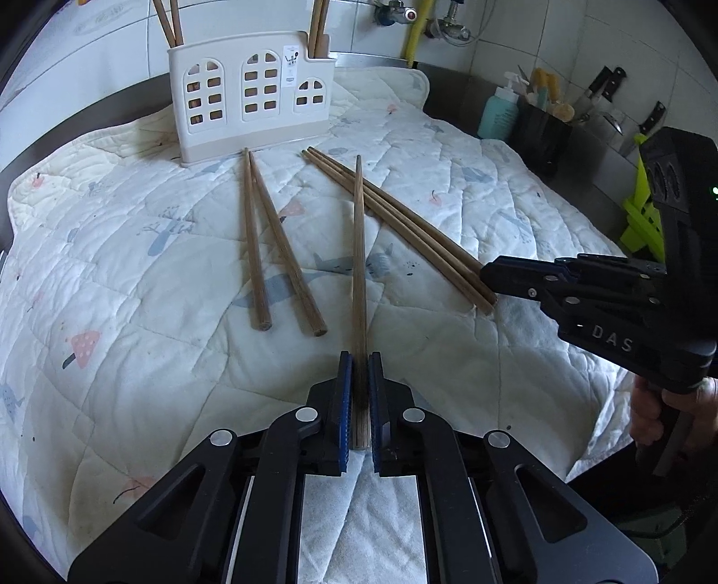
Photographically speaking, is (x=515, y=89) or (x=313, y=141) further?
(x=515, y=89)

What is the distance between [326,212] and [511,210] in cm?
18.5

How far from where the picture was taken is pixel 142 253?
0.153 metres

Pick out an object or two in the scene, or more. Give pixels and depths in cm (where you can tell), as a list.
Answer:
- white utensil holder (251, 95): 22.4 cm
- quilted mat (134, 268): 14.4 cm
- single chopstick (359, 251): 17.3 cm
- green rack (641, 215)
- black caddy (543, 139): 36.3 cm

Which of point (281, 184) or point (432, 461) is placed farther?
point (281, 184)

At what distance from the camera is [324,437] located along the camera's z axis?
0.074 meters

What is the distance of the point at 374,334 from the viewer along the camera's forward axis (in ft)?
0.459

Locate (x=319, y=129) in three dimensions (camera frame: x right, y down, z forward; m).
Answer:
(-0.054, -0.206, 0.309)

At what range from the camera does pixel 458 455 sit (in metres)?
0.061

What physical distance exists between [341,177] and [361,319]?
14.6 centimetres

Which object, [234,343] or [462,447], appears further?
[234,343]

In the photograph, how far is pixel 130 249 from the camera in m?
0.154

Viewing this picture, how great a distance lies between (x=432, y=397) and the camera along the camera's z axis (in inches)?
4.72

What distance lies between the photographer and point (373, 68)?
36.1 centimetres

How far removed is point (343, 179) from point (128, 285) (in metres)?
0.191

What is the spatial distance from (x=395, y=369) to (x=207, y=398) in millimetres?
90

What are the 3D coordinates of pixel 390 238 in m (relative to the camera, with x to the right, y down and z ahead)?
(0.020, -0.036, 0.188)

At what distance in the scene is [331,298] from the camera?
0.151 m
